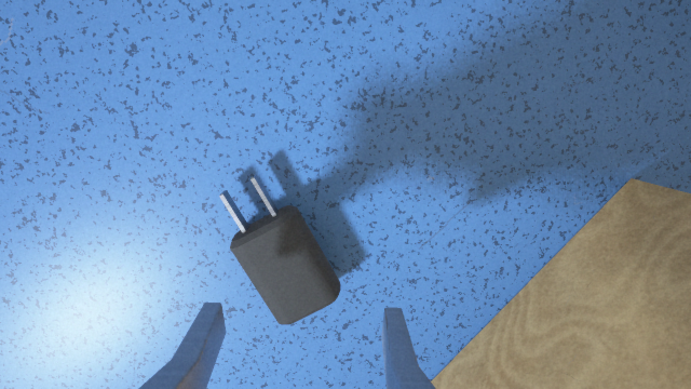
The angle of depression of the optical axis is 75 deg.
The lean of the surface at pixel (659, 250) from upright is 0 deg.
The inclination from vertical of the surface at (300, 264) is 86 deg.
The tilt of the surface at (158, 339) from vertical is 90 deg.
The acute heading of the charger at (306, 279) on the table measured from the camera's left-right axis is 63 deg.
